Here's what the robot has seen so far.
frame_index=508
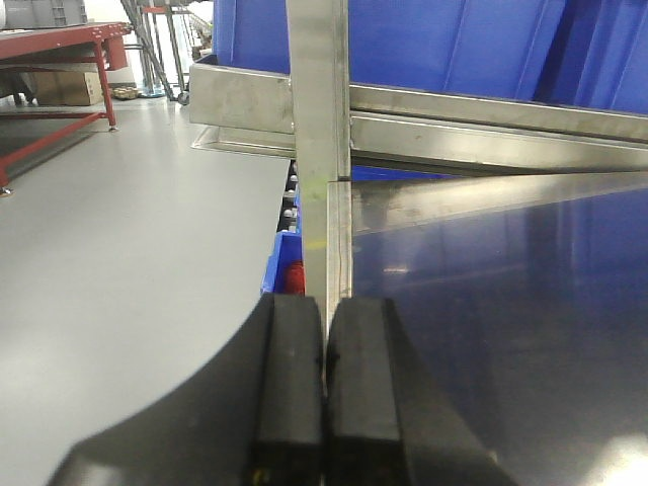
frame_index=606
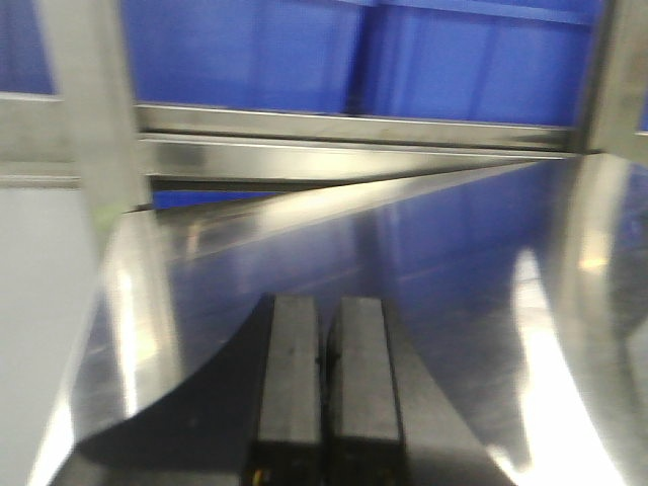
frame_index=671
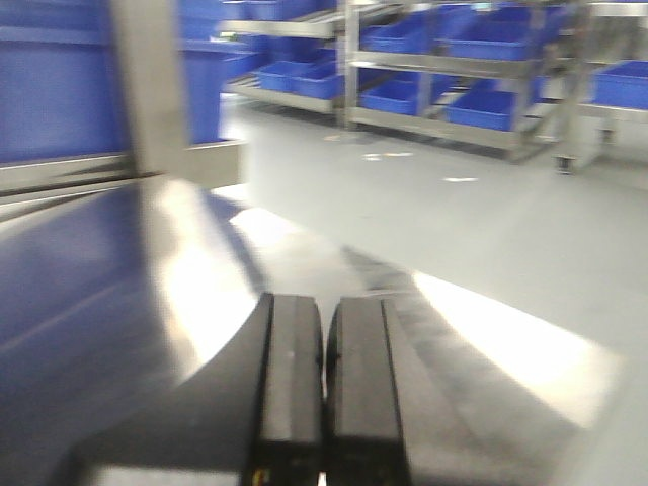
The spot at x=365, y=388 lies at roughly 8.3 cm from the camera.
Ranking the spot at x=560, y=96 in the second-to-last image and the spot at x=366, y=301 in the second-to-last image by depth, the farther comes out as the spot at x=560, y=96 in the second-to-last image.
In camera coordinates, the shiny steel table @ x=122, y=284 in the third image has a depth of 40.6 cm.
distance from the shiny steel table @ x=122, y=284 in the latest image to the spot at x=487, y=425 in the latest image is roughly 28.9 cm
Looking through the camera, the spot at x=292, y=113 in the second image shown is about 60.0 cm away.
